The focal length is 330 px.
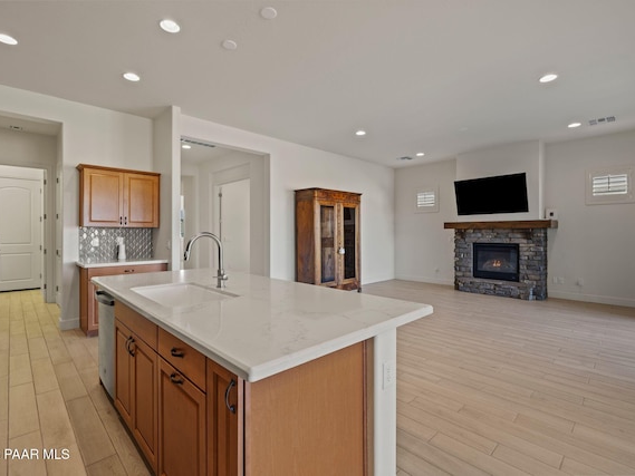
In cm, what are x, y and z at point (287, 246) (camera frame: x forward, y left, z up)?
(584, 53, -16)

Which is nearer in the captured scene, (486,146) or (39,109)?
(39,109)

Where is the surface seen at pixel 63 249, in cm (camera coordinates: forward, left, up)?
(391, 302, -13)

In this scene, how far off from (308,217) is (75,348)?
3589 millimetres

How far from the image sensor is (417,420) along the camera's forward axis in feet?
6.89

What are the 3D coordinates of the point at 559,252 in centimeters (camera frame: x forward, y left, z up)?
(587, -427, -26)

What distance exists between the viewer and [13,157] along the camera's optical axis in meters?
4.82

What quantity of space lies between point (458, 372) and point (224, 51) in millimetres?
3391

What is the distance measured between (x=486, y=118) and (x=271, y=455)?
497 cm

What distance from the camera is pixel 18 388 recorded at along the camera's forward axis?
2.46m

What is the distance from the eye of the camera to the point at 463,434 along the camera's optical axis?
6.44ft

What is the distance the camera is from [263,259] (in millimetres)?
5722

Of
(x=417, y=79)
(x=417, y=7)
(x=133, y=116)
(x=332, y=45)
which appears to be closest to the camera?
(x=417, y=7)

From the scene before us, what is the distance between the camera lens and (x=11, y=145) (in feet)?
15.8

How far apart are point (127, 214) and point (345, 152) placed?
407cm

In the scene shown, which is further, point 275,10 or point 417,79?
point 417,79

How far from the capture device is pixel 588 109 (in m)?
4.28

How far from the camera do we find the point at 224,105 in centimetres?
411

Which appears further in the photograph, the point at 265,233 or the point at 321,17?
the point at 265,233

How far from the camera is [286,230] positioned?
583cm

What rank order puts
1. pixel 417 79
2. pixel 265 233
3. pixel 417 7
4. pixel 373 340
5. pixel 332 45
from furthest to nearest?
pixel 265 233 → pixel 417 79 → pixel 332 45 → pixel 417 7 → pixel 373 340

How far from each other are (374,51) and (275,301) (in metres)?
2.43

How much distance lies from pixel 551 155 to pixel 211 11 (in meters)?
6.07
